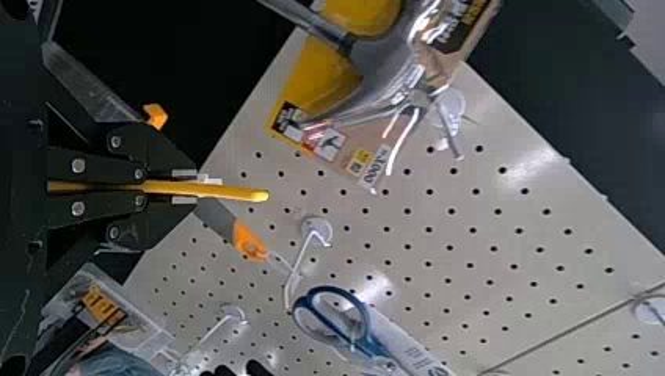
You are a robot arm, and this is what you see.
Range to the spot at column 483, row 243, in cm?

32.9 centimeters

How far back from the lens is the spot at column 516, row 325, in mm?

359 millimeters

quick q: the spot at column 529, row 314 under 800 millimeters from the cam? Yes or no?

Yes

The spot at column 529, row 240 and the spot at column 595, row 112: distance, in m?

0.127 meters

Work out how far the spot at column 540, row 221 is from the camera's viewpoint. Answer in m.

0.309 meters

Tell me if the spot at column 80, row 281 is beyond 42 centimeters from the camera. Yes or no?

No

